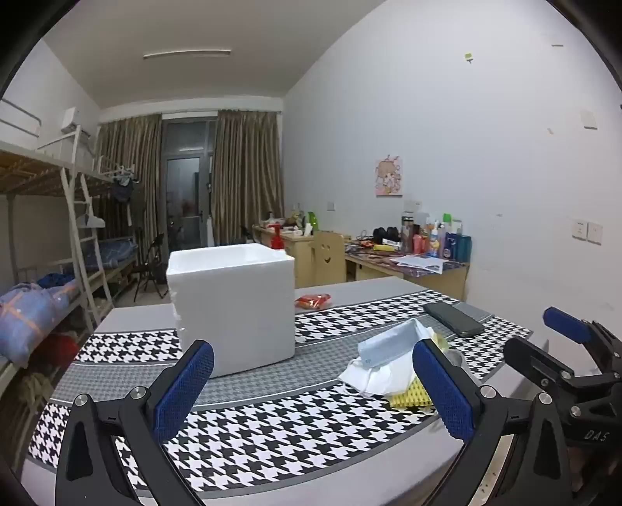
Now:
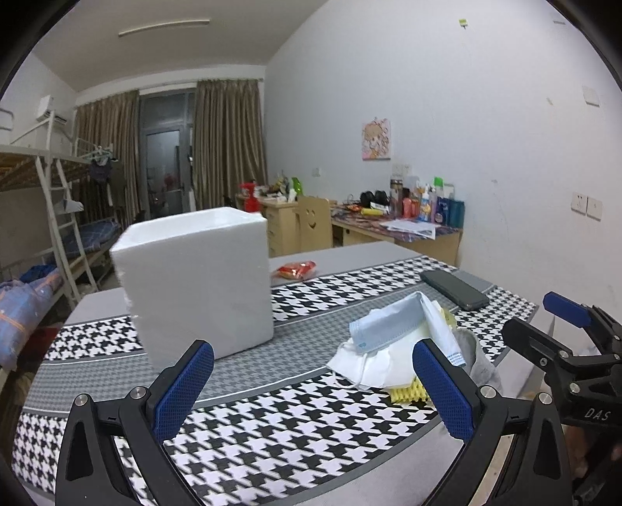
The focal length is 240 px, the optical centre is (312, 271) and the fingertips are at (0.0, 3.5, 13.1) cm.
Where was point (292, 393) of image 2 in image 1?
[309, 397]
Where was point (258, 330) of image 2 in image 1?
[282, 348]
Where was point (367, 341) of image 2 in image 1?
[371, 358]
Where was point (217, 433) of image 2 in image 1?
[246, 425]
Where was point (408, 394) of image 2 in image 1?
[404, 400]
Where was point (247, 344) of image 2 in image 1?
[271, 360]
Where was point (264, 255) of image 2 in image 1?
[291, 289]
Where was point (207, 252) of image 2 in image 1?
[245, 283]
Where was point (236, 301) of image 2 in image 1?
[265, 323]
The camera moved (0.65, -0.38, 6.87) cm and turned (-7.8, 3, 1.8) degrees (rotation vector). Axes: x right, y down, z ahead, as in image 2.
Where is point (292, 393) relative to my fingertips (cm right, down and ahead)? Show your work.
Same point in image 1: (309, 397)
Lens distortion: too large to triangulate
Depth ≈ 22.9 cm
Right of the camera ≈ -2.1 cm
Down from the camera ≈ 12.8 cm
Offset = (right, down, depth) - fingertips = (-2.1, 12.8, 22.9) - (0.0, 3.5, 13.1) = (-2.1, 9.3, 9.8) cm
Between the fingers? no
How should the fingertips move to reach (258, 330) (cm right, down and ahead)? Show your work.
Same point in image 1: (282, 348)
Lens distortion: too large to triangulate
Depth ≈ 29.3 cm
Right of the camera ≈ -6.9 cm
Down from the camera ≈ 7.5 cm
Offset = (right, down, depth) - fingertips = (-6.9, 7.5, 29.3) - (0.0, 3.5, 13.1) = (-6.9, 4.0, 16.2) cm
Between the fingers? no
